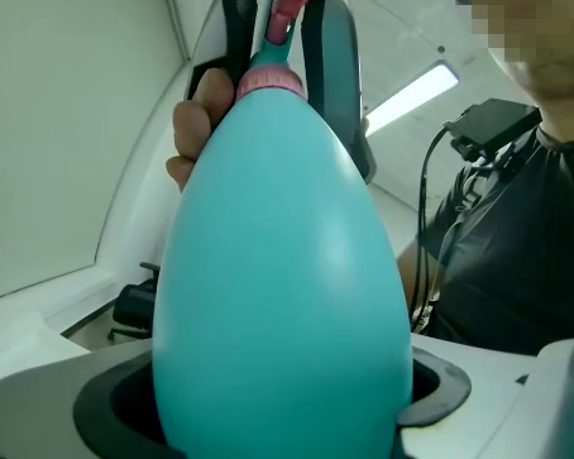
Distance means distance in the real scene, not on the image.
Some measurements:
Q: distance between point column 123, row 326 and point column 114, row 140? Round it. 5 ft
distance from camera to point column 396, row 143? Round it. 7 ft
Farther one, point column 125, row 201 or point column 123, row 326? point column 125, row 201
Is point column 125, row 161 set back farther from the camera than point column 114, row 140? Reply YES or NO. YES
